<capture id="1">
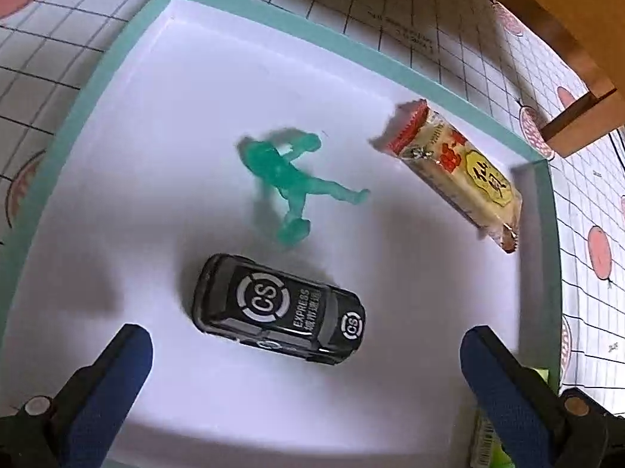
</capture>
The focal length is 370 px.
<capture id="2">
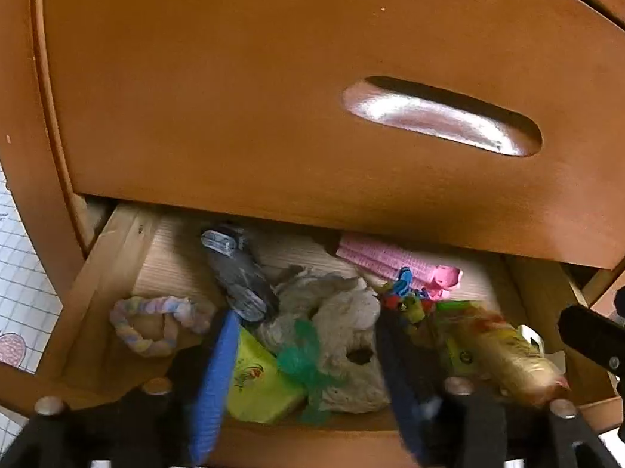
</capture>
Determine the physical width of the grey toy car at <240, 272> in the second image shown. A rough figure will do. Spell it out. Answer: Three centimetres
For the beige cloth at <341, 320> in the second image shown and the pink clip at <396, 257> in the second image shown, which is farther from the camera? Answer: The pink clip
